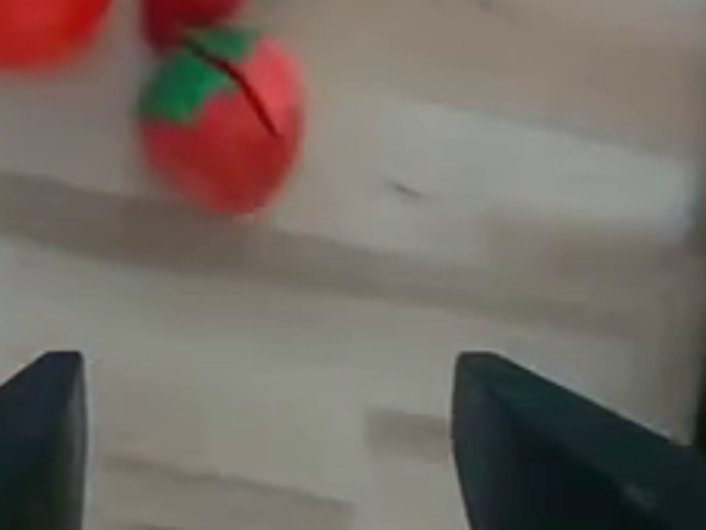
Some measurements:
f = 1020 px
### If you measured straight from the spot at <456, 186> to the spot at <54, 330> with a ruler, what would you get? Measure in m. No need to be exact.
Close to 0.12 m.

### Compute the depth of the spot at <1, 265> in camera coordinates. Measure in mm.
Depth: 277 mm.

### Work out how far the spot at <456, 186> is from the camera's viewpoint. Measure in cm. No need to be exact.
It's roughly 30 cm from the lens.

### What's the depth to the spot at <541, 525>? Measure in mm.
I'd say 93 mm.

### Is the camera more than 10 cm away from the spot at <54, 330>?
Yes.

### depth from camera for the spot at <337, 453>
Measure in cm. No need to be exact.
It's roughly 30 cm from the lens.

